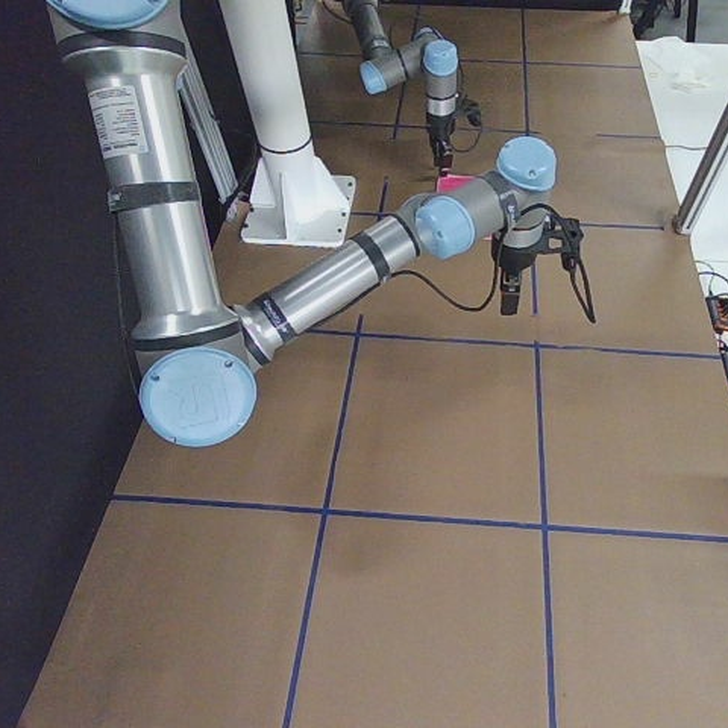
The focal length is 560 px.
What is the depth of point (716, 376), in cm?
118.8
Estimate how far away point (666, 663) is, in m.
0.881
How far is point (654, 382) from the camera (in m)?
1.184
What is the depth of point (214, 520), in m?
1.010
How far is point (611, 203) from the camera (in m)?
1.512
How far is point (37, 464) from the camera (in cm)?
95.8
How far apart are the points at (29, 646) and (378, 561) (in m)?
0.639
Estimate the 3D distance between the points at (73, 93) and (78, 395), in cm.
53.0
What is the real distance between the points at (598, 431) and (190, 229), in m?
0.838
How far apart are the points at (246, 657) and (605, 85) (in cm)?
189.3
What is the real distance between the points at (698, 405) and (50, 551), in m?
1.278
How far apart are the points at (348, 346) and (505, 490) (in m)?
0.461
